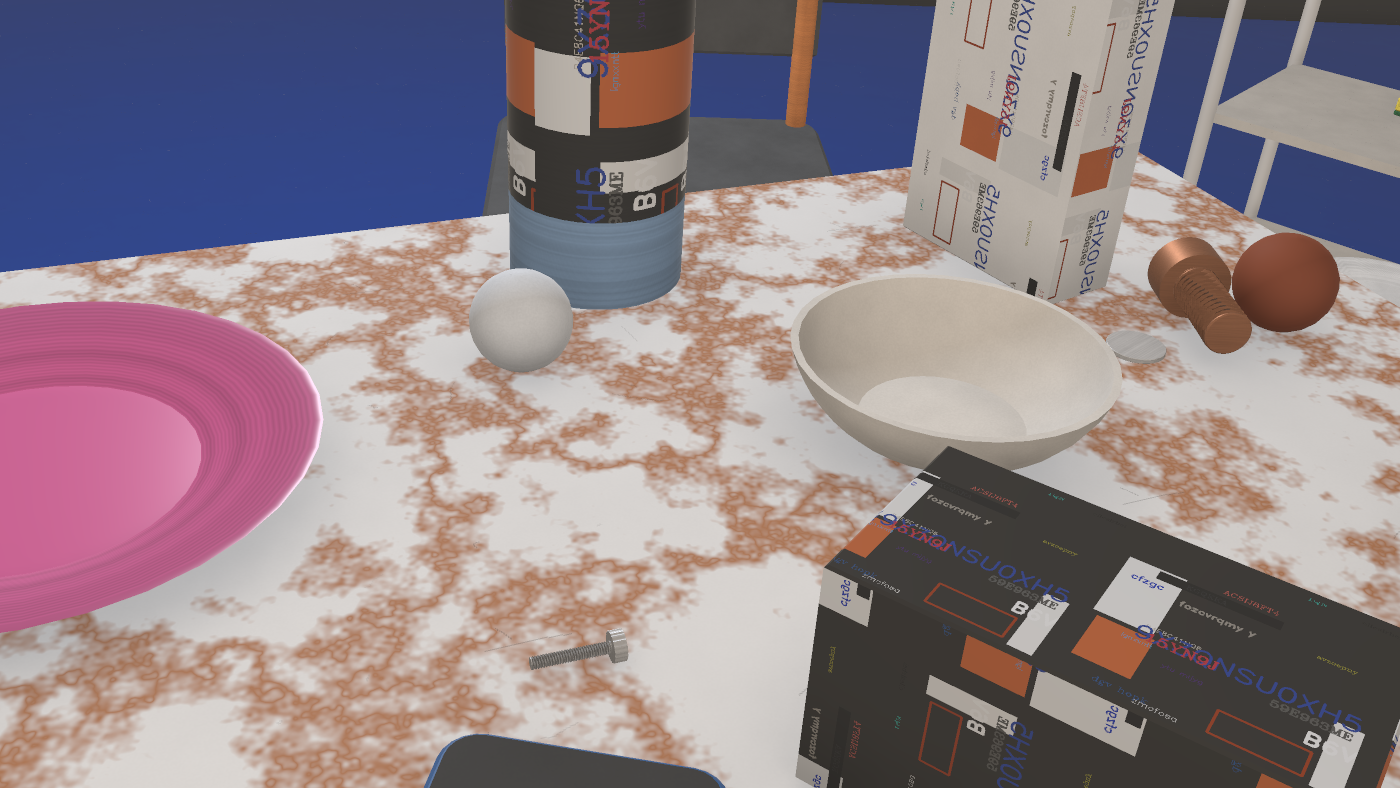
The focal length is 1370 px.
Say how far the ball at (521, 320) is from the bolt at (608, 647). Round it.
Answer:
15 cm
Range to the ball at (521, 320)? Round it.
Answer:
51 cm
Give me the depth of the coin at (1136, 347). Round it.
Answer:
57 cm
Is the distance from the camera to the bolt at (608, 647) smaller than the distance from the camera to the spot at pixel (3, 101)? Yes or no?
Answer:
Yes
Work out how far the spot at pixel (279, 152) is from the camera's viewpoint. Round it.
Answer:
287 cm
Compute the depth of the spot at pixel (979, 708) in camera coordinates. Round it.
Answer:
32 cm
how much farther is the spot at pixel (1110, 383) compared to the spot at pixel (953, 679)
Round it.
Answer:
17 cm
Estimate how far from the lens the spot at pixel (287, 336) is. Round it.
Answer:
55 cm
